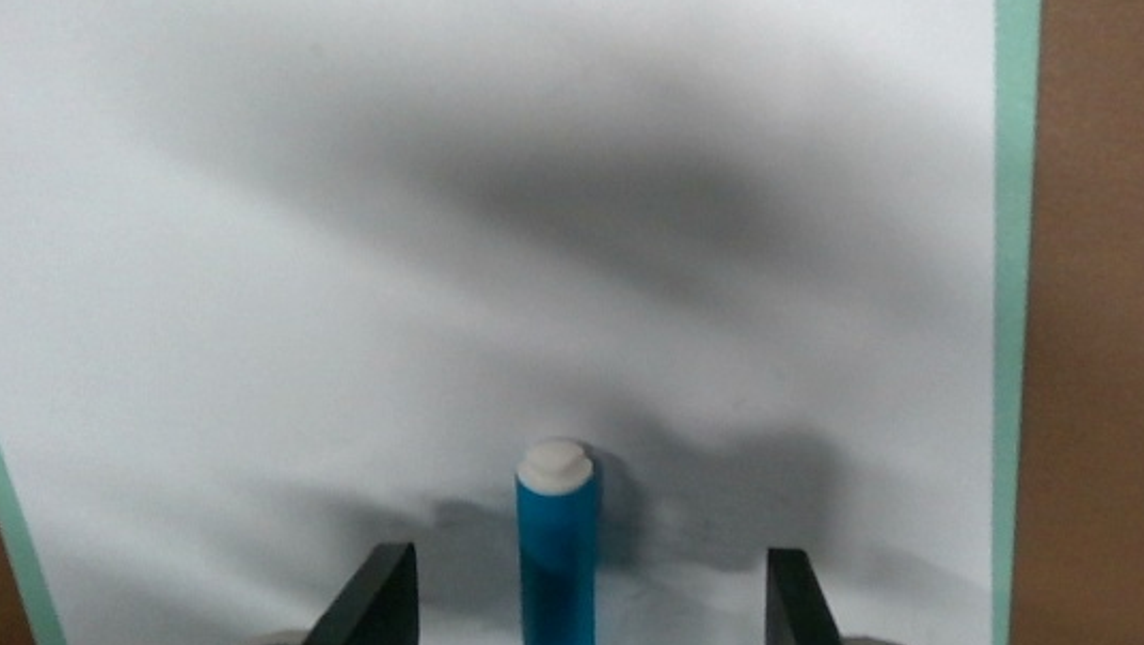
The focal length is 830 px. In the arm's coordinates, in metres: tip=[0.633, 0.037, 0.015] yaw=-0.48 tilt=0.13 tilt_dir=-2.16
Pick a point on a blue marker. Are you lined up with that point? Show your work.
Blue marker: at (555, 624)
Spot straight below the gripper: (599, 566)
Gap right in the image ≈ -0.010 m
Gap up in the image ≈ -0.012 m
Image right, in the arm's axes = (cos(yaw), sin(yaw)) = (cos(-0.48), sin(-0.48)) = (0.887, -0.462)
Image up, in the arm's axes = (-sin(yaw), cos(yaw)) = (0.462, 0.887)
Move = gap right × image right + gap up × image up = -0.010 × (0.887, -0.462) + (-0.012) × (0.462, 0.887) = (-0.014, -0.006) m
Goal = tip + move = (0.633, 0.037) + (-0.014, -0.006) = (0.619, 0.031) m
Length of the move = √((-0.014)² + (-0.006)²) = 0.015 m
Lined up (within 0.02 m)? 0.015 < 0.02, so yes
